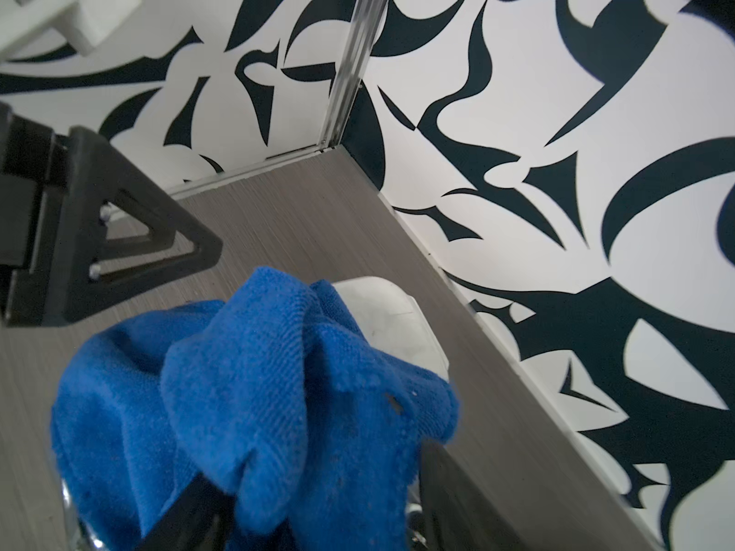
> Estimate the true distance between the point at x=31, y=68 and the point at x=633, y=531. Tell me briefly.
89.8 centimeters or so.
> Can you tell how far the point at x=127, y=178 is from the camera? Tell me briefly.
Somewhere near 10.9 centimeters.
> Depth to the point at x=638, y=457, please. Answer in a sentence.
It's 48.0 centimeters away.
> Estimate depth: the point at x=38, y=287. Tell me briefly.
Estimated at 8.9 centimeters.
